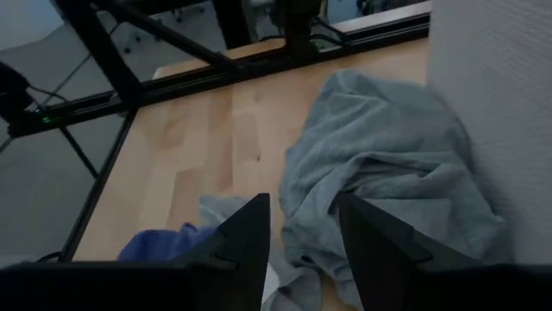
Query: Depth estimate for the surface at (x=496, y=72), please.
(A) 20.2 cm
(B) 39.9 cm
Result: (A)
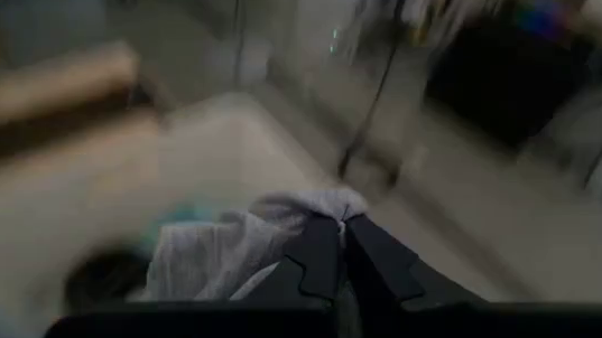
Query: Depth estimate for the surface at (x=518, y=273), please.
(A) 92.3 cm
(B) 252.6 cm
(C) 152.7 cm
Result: (C)
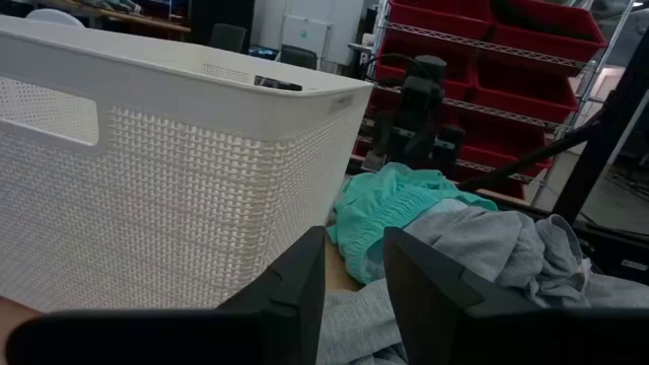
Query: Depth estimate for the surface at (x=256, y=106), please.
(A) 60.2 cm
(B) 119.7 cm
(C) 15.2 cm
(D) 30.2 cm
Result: (C)
